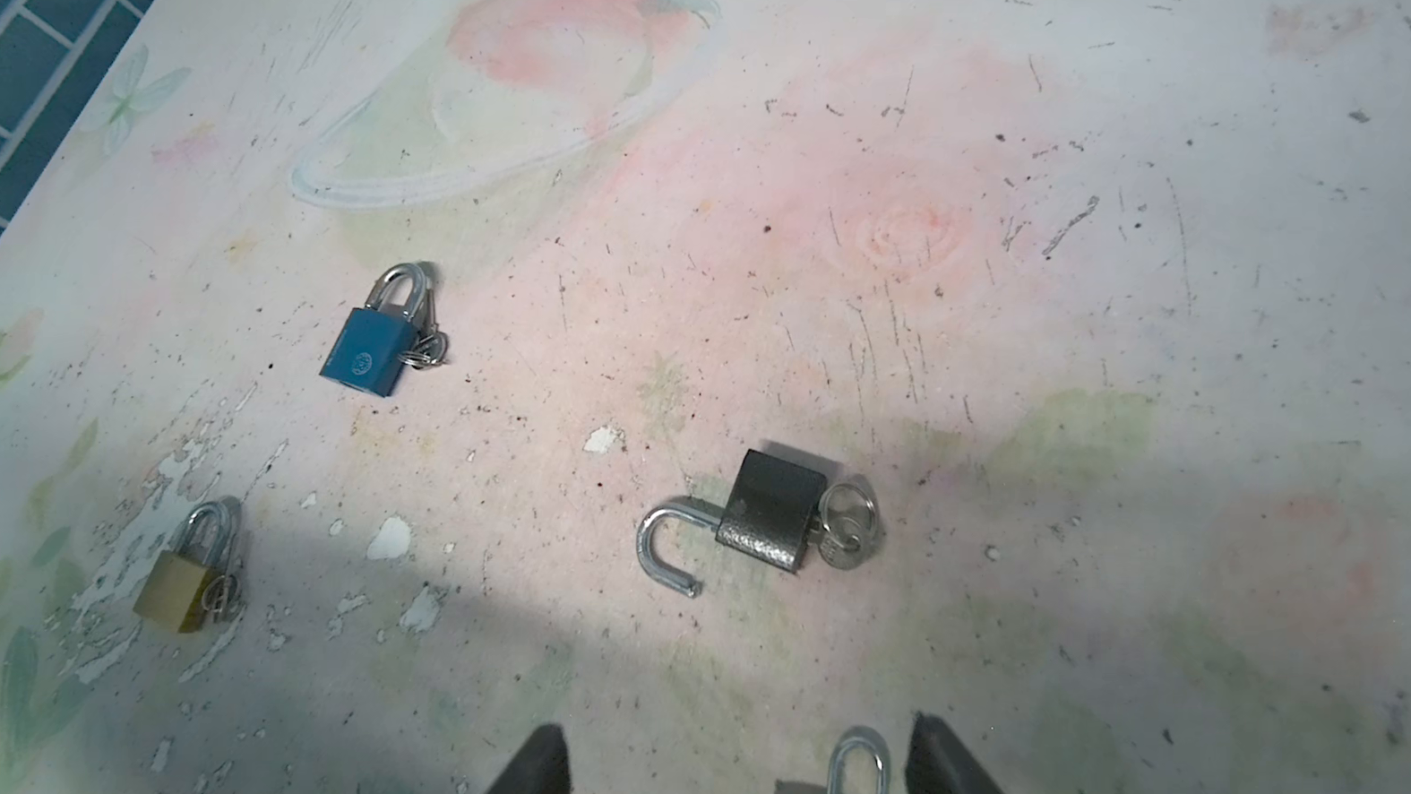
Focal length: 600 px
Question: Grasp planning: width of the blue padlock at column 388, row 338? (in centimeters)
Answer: Around 5.0 centimeters across.

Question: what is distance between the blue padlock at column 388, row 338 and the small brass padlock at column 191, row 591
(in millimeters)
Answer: roughly 133 millimeters

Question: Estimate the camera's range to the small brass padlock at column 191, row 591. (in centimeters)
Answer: Around 26.7 centimeters.

